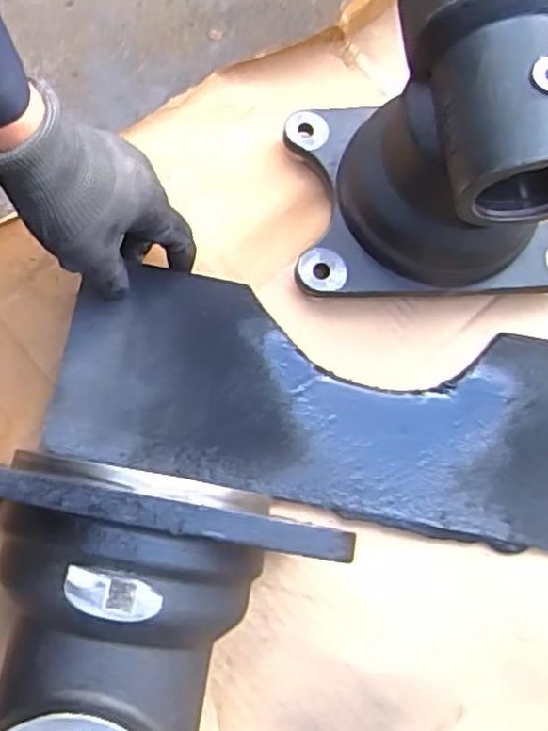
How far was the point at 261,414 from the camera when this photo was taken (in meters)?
0.492

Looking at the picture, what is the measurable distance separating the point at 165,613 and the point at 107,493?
60 millimetres

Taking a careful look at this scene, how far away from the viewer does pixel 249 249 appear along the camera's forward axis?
0.531 metres

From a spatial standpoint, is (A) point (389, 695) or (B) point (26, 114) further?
(A) point (389, 695)

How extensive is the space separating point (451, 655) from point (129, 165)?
36.6 centimetres

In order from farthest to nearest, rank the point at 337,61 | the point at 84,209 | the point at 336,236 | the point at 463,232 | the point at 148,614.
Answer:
the point at 337,61 > the point at 336,236 > the point at 463,232 > the point at 84,209 > the point at 148,614

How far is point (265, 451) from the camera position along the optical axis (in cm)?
48.8

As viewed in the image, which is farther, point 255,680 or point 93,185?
point 255,680

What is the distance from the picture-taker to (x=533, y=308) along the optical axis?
54.6cm

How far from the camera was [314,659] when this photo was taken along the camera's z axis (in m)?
0.474

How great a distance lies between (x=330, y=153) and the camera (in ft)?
1.744

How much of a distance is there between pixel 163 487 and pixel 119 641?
7.2cm

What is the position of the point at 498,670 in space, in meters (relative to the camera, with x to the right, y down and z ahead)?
(0.139, 0.189, 0.488)

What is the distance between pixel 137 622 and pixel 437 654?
23.2 centimetres

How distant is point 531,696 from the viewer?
19.21 inches

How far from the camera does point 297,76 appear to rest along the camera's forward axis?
0.570 m

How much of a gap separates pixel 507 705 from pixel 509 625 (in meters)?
0.046

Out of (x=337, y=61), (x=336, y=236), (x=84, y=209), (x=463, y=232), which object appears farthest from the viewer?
(x=337, y=61)

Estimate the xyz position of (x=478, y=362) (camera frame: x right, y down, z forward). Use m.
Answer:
(0.145, -0.004, 0.525)

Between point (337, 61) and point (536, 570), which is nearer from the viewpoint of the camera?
point (536, 570)

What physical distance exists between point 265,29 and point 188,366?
0.302 m

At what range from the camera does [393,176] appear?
46.9 cm

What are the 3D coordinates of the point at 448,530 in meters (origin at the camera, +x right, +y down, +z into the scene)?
(0.113, 0.106, 0.496)
